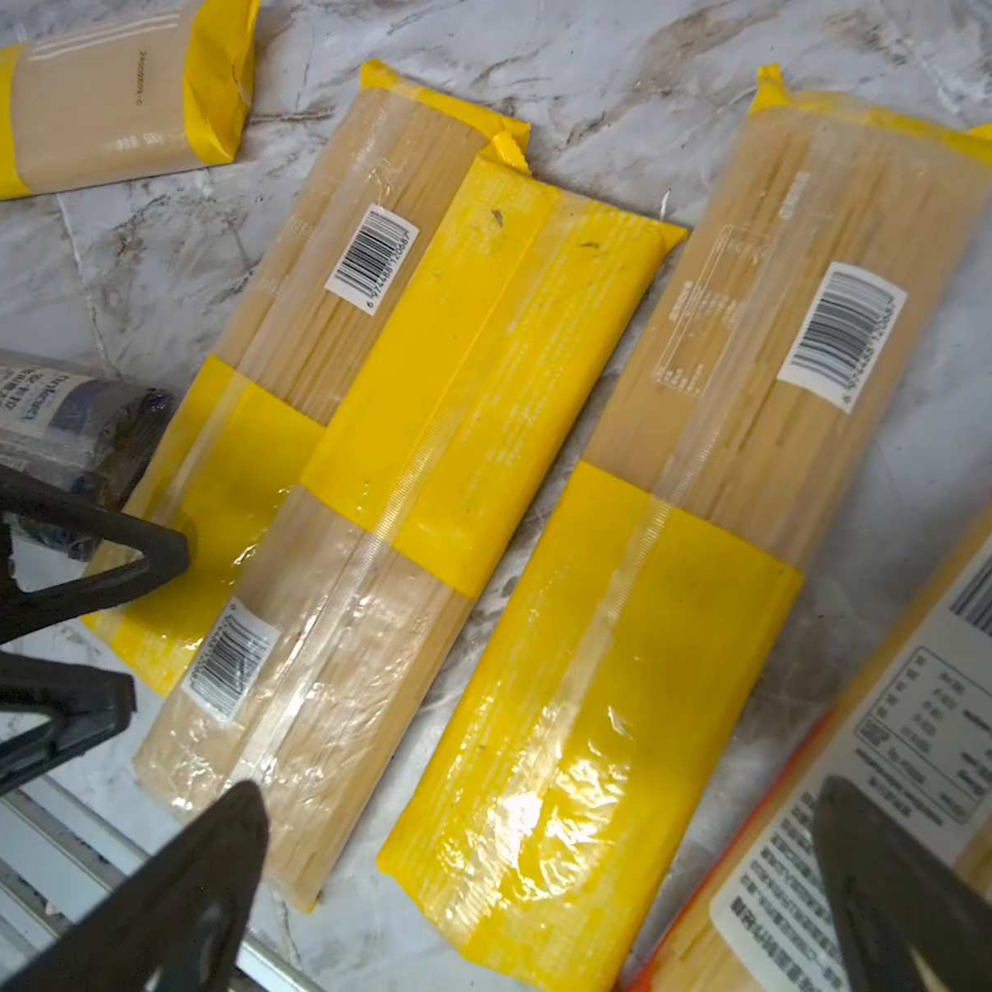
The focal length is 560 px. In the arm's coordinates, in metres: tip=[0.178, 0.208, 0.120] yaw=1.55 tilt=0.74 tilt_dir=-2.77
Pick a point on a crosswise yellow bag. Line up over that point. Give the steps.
Crosswise yellow bag: at (116, 101)
Going straight down, the gripper lands at: (621, 722)
Offset right in the image ≈ -0.251 m
Offset up in the image ≈ 0.275 m
Image right, in the arm's axes = (cos(yaw), sin(yaw)) = (cos(1.55), sin(1.55)) = (0.021, 1.000)
Image up, in the arm's axes = (-sin(yaw), cos(yaw)) = (-1.000, 0.021)
Move = offset right × image right + offset up × image up = -0.251 × (0.021, 1.000) + 0.275 × (-1.000, 0.021) = (-0.280, -0.245) m
Goal = tip + move = (0.178, 0.208) + (-0.280, -0.245) = (-0.102, -0.037) m
Length of the move = √((-0.280)² + (-0.245)²) = 0.372 m
Lined up before moving (within 0.02 m)? 0.372 ≥ 0.02, so no
